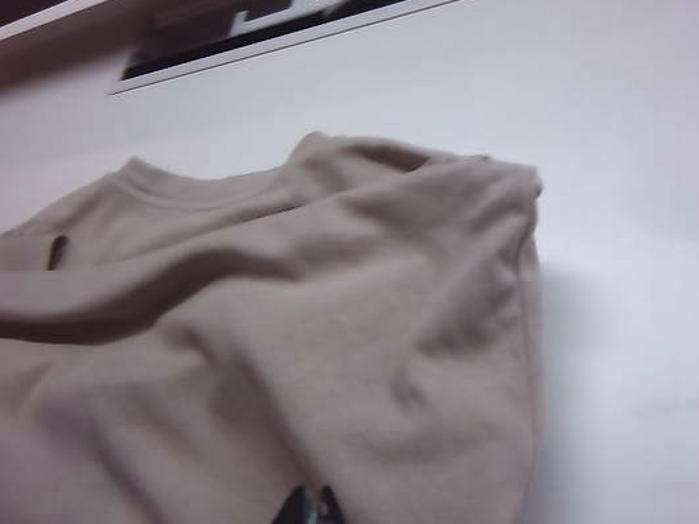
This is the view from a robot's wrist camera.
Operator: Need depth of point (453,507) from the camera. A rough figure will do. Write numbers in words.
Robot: twenty centimetres
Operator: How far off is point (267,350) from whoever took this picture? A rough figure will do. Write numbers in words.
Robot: twenty-seven centimetres
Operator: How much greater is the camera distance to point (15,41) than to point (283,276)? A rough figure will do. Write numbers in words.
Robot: forty-two centimetres
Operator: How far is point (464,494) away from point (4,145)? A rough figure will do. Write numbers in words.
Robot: fifty-eight centimetres
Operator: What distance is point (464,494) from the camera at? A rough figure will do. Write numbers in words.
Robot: twenty centimetres
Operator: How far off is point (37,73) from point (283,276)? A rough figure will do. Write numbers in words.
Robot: fifty-one centimetres
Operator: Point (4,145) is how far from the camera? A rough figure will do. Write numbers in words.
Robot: sixty centimetres
